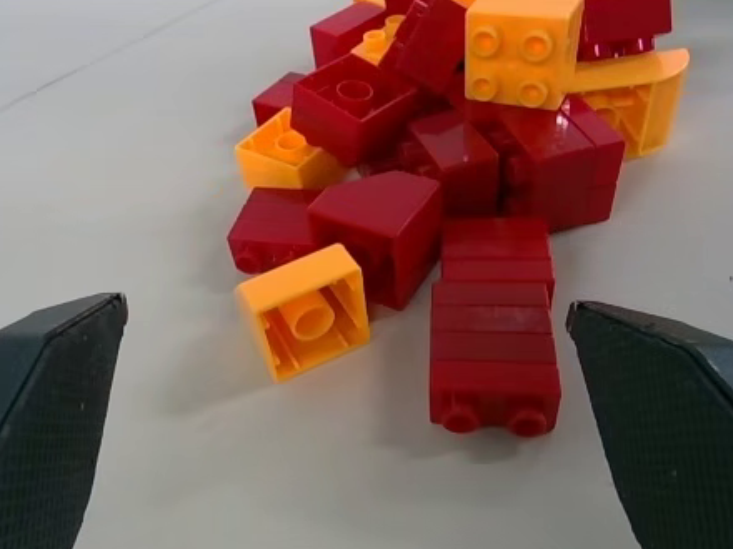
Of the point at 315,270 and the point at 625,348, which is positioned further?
the point at 315,270

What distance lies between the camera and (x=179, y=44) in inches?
14.01

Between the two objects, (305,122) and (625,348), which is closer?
(625,348)

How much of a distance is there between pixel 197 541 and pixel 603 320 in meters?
0.101

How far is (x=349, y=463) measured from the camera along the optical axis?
6.28 inches

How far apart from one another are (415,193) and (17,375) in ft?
0.459

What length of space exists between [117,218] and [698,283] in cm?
19.5

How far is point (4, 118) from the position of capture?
0.315 meters

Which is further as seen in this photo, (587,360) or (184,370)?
(184,370)

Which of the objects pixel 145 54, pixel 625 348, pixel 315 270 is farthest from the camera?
pixel 145 54

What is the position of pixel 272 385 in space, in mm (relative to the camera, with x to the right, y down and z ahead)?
(-26, 30, 178)

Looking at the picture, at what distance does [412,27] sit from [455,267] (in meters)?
0.085

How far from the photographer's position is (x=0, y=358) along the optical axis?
0.221 feet

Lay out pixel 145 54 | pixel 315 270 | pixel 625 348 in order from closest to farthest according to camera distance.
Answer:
pixel 625 348 < pixel 315 270 < pixel 145 54

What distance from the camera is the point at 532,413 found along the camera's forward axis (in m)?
0.152

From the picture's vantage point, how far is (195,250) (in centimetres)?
22.2

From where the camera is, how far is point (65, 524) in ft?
0.241

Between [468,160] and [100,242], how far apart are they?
0.132 m

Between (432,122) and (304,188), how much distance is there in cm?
4.6

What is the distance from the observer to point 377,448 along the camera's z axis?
16.2 cm

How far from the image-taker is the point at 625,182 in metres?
0.232

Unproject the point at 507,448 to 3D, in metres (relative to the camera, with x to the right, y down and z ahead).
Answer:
(0.033, 0.041, 0.158)

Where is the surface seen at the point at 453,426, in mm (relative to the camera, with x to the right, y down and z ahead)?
(20, 36, 158)
